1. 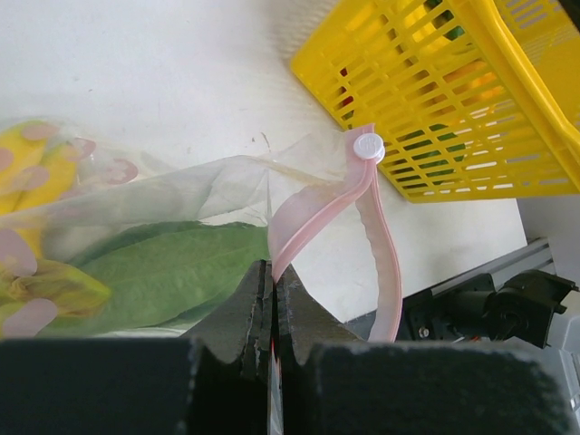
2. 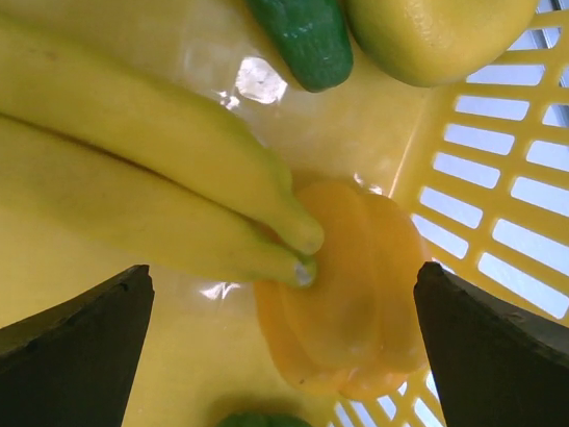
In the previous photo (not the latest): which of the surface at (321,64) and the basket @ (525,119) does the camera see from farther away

The surface at (321,64)

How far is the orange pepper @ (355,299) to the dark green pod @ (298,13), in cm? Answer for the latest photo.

10.6 cm

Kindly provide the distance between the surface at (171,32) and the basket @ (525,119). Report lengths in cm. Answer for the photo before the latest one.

34.9 cm

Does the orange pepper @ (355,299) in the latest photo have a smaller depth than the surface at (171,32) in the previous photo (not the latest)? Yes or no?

Yes

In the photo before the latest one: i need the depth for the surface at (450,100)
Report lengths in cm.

37.1 cm

